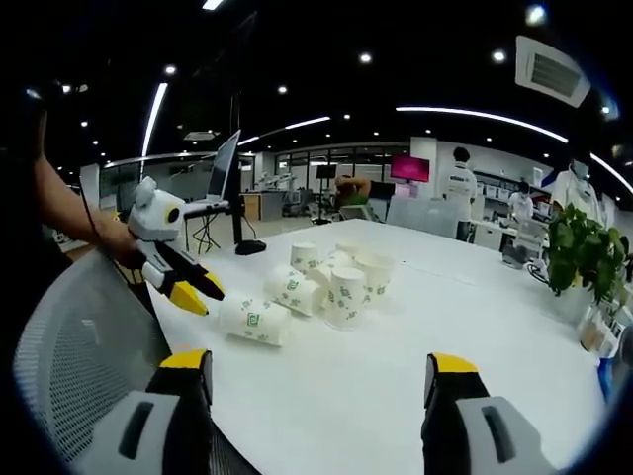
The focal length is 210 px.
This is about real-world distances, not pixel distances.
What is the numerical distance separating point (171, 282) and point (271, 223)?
4757mm

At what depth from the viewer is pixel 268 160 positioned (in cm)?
539.0

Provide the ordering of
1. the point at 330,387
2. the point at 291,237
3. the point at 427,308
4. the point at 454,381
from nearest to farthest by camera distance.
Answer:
1. the point at 454,381
2. the point at 330,387
3. the point at 427,308
4. the point at 291,237

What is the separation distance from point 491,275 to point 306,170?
562.2cm

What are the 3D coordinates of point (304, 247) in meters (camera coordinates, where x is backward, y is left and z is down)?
(-0.417, 0.027, -0.013)

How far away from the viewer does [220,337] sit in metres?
0.27

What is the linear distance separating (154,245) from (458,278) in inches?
26.77

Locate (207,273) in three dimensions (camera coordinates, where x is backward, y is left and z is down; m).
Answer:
(-0.263, 0.155, 0.027)

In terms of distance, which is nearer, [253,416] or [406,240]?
[253,416]

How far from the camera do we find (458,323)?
304 mm

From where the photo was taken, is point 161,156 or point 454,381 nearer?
point 454,381

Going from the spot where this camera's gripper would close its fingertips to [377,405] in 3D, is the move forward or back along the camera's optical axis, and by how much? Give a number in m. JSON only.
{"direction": "forward", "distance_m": 0.047}

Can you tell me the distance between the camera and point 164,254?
0.24 meters

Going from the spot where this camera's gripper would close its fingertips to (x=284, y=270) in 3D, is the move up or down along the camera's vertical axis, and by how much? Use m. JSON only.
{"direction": "up", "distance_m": 0.028}

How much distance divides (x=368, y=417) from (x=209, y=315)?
291 mm

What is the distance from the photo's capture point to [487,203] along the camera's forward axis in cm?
355.9

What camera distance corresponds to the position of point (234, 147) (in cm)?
56.8

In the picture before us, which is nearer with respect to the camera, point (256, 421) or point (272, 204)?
point (256, 421)

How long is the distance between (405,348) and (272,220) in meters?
5.13

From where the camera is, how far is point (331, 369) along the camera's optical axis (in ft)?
0.75

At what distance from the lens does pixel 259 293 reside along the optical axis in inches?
15.80

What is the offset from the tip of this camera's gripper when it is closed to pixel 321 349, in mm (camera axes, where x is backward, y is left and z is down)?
(-136, 5, 75)

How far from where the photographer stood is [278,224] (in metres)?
4.74

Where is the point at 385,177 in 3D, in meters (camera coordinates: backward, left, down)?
(-5.090, -1.808, -2.046)

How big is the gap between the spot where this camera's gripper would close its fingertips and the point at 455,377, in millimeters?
79

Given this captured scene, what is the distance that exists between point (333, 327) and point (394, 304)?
140 mm

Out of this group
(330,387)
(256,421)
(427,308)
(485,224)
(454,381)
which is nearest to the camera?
(454,381)
